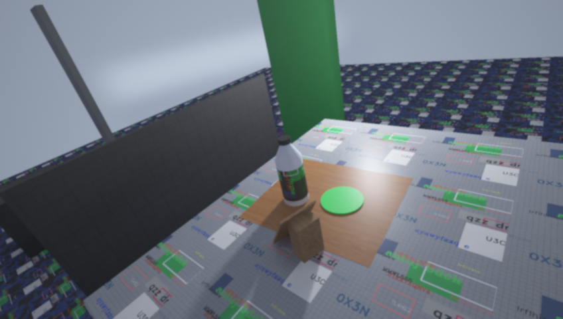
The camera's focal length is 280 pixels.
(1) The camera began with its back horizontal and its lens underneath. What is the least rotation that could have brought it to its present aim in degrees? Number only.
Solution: 61
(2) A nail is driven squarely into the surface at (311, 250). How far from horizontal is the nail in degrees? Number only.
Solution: 0
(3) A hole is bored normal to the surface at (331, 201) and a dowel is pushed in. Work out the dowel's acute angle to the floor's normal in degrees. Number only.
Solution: 0
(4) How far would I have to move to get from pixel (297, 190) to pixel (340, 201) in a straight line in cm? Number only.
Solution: 10.6
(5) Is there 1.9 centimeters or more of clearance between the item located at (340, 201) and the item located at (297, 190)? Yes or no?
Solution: Yes
